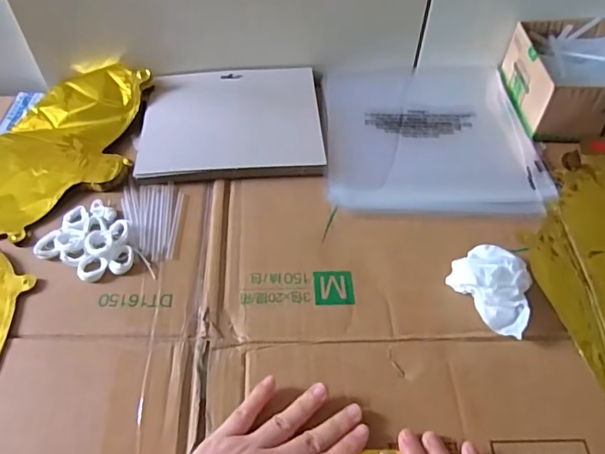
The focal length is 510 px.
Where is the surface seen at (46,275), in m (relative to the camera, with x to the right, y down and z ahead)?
(-0.233, 0.043, 0.448)

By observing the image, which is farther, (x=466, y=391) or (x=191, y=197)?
(x=191, y=197)

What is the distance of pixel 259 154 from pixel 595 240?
1.068 ft

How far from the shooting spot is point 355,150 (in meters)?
0.545

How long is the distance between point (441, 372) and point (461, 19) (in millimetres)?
504

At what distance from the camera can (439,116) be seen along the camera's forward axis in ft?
1.917

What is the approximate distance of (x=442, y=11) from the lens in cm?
69.8

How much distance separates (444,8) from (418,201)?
1.111 feet

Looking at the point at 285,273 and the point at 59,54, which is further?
the point at 59,54

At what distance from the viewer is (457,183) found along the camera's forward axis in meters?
0.522

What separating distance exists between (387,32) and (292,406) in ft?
1.652

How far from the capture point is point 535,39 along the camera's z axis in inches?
22.37

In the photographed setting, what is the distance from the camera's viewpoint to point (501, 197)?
51.3 centimetres

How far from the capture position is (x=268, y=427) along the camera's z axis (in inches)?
14.41

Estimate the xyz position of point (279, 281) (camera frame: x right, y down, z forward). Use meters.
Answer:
(-0.022, 0.047, 0.453)

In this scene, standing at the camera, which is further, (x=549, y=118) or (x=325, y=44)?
(x=325, y=44)

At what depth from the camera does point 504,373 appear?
1.354ft

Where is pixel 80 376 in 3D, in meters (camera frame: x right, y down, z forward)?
(-0.176, 0.117, 0.396)

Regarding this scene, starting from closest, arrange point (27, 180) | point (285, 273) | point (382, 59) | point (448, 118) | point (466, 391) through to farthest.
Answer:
1. point (466, 391)
2. point (285, 273)
3. point (27, 180)
4. point (448, 118)
5. point (382, 59)

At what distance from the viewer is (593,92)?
0.519m

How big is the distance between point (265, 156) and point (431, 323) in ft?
0.770

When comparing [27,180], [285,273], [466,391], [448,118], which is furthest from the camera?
[448,118]

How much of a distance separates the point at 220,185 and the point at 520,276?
28.6 cm
